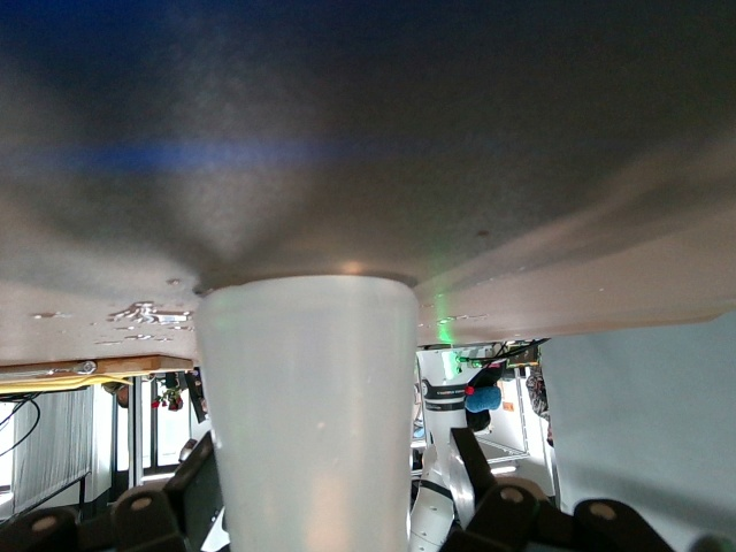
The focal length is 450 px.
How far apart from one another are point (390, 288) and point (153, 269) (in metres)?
0.060

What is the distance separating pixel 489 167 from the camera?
0.062 metres

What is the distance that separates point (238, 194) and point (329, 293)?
0.173ft

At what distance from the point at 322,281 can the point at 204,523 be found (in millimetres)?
80

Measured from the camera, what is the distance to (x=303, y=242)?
87 mm

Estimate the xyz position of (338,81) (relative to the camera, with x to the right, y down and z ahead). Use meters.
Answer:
(-0.003, -0.018, 0.040)

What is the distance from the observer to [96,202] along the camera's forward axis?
6.2 centimetres

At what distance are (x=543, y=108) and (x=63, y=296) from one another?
12.4 cm

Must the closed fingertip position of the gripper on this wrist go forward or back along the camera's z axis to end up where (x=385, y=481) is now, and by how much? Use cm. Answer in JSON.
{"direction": "back", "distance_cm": 4.5}

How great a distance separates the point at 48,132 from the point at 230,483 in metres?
0.102

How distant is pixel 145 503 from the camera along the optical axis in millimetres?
106

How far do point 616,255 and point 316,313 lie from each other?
0.270 ft

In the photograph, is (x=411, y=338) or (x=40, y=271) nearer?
(x=40, y=271)

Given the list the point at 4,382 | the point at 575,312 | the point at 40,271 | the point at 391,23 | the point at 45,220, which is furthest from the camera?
the point at 4,382

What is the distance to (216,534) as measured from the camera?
151 millimetres

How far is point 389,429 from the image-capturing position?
120 mm

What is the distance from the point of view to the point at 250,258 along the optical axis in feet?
0.311

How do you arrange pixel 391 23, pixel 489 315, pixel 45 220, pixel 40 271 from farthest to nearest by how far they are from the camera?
pixel 489 315 → pixel 40 271 → pixel 45 220 → pixel 391 23

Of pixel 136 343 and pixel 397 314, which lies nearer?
pixel 397 314

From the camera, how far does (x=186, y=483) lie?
0.385 ft

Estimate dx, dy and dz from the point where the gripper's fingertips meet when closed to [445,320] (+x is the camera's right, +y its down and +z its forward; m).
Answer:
(0.058, -0.033, 0.118)

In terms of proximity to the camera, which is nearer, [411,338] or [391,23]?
[391,23]

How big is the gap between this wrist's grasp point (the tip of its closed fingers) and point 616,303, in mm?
191

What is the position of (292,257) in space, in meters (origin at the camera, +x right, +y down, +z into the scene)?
(-0.017, -0.005, 0.096)

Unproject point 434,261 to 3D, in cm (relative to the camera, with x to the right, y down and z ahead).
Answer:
(1.6, -0.4, 11.1)

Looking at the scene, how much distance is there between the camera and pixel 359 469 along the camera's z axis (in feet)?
0.374

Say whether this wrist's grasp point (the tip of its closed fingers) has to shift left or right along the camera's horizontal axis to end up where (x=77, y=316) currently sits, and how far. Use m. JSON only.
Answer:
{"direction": "left", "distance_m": 0.092}
